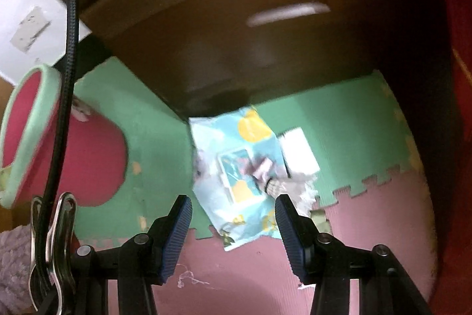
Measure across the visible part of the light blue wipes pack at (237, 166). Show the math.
Real size ≈ 20.1 cm
Edge pixels: (227, 113), (251, 240)
Size in pixels = √((251 - 227)² + (240 - 113)²) = 129 px
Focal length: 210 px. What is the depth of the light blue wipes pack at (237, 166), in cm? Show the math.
Depth = focal length × real size / size in pixels = 210 × 20.1 / 129 = 32.7 cm
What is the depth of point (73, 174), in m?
0.243
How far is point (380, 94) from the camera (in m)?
0.324
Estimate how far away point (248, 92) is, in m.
0.323
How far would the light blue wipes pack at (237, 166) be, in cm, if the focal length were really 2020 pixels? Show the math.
Depth = focal length × real size / size in pixels = 2020 × 20.1 / 129 = 314.7 cm
